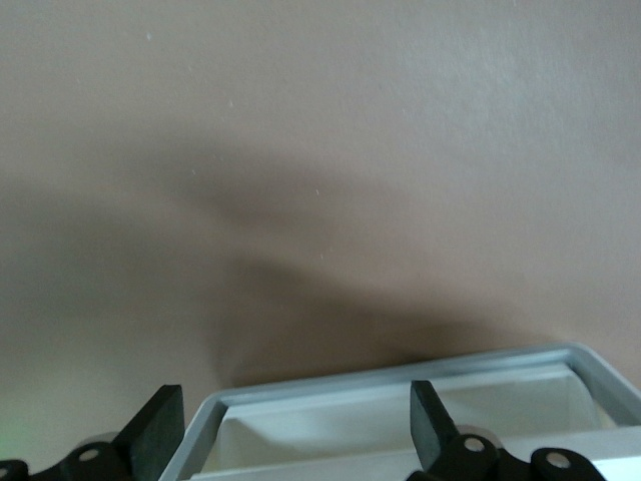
### Needed: the hand-frame displacement taking the fingertips to the drawer @ (402, 411). Use centimeters. Answer in JSON. Count right and up and forward as positive.
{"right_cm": 6.4, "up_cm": -6.1, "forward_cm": 9.7}

